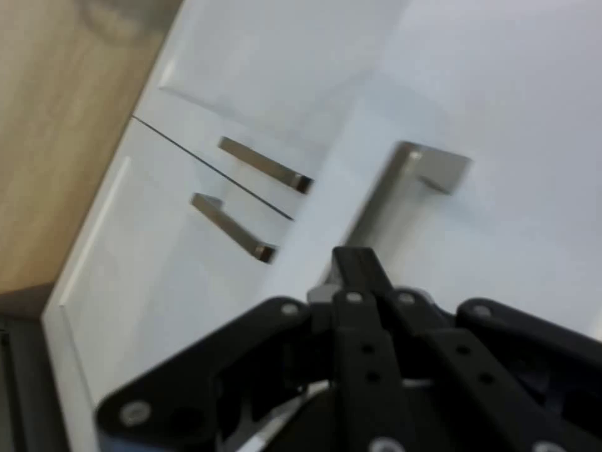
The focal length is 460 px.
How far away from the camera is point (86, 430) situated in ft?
0.252

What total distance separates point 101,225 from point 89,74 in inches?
10.37

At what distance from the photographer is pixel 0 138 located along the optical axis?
709 mm

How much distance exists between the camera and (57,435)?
592 millimetres

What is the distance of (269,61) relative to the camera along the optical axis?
18.84 inches

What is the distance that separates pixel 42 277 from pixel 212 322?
57.0 centimetres

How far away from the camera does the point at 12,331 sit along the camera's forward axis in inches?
30.04

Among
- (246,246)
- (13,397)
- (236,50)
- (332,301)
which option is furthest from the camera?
(13,397)

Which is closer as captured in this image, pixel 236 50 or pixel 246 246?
pixel 246 246

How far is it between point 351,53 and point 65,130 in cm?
57.9

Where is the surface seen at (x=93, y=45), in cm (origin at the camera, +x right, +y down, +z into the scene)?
(-34.3, -29.9, 73.9)

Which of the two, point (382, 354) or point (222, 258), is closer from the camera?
point (382, 354)

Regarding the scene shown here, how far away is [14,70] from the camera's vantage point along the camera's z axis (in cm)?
68.8

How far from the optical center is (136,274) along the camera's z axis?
56.0 cm

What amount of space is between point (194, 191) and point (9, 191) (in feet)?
1.450

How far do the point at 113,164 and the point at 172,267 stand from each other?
1.045 ft

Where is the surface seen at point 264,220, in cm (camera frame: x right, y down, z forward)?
(-3.2, -0.5, 40.0)

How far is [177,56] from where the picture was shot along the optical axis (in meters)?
0.668

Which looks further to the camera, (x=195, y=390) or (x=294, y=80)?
(x=294, y=80)

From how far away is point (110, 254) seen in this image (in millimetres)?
639

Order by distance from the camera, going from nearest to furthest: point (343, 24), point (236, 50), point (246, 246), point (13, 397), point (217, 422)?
point (217, 422) → point (246, 246) → point (343, 24) → point (236, 50) → point (13, 397)

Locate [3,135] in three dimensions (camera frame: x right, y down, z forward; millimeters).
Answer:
(-479, -145, 710)

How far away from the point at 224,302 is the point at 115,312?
0.785ft
